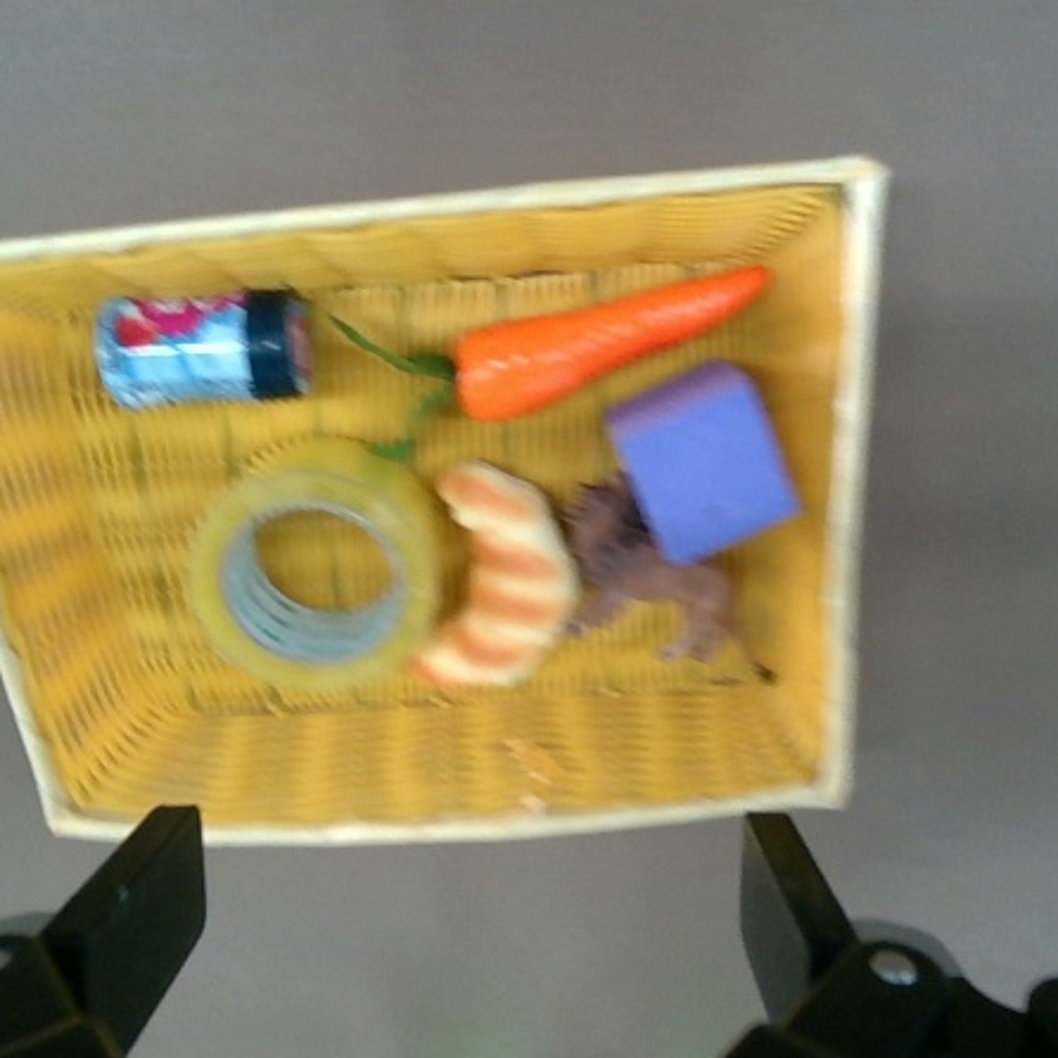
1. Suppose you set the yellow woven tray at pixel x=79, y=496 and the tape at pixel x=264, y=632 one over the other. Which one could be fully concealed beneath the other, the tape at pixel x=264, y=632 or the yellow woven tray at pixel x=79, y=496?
The tape
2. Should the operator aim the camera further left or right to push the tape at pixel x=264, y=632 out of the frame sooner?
Right
